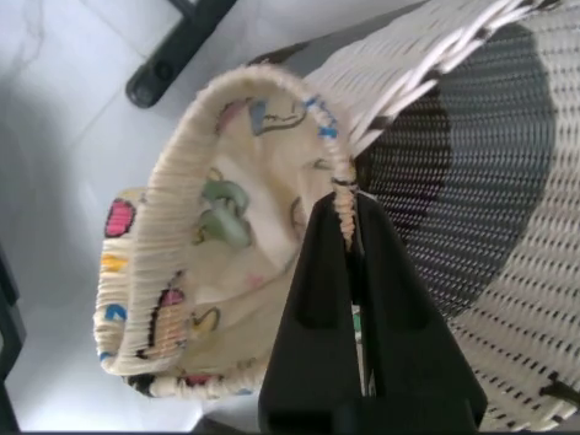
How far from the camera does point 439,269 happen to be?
502 millimetres

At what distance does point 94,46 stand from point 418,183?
0.484m

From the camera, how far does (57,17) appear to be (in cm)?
45.6

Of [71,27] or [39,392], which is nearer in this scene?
[71,27]

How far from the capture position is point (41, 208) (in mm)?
497

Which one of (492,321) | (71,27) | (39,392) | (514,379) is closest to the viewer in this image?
(514,379)

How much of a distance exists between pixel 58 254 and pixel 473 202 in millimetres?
557

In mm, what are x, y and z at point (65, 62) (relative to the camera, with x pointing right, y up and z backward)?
(-259, 180, -470)

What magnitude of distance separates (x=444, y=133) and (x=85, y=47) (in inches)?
19.61

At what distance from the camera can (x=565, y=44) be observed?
0.384 m

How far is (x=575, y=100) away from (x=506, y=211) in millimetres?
153

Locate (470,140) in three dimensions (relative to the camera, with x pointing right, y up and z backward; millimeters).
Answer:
(268, 115, -580)

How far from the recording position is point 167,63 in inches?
20.10

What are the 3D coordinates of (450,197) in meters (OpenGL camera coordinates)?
(0.239, 0.030, -0.584)

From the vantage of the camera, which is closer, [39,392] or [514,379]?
[514,379]

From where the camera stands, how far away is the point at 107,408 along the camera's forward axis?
595 mm

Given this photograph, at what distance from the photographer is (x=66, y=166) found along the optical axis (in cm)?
49.8

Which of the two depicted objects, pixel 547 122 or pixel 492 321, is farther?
pixel 547 122

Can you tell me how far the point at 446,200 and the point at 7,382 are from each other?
64.0 cm

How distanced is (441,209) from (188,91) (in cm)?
39.6

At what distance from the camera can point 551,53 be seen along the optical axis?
1.327ft

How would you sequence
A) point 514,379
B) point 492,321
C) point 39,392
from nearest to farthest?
point 514,379
point 492,321
point 39,392

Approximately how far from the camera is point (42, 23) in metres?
0.450
